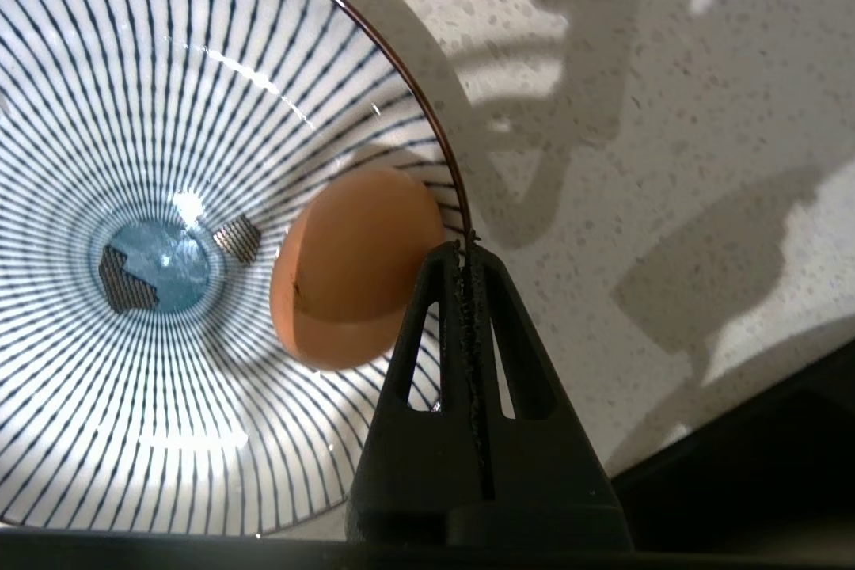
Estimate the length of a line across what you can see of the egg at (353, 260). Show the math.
Real span: about 5.6 cm
Opposite edges: (303, 364), (398, 170)
Span in pixels = sqrt((398 - 303)^2 + (364 - 170)^2) = 216 px
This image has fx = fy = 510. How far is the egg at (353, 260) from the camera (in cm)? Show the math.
Depth = focal length * real span / span in pixels = 510 * 5.6 / 216 = 13.2 cm
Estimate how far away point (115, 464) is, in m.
0.172
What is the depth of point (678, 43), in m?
0.154
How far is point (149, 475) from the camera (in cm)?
17.3
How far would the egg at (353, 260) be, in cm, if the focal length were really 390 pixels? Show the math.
Depth = focal length * real span / span in pixels = 390 * 5.6 / 216 = 10.1 cm
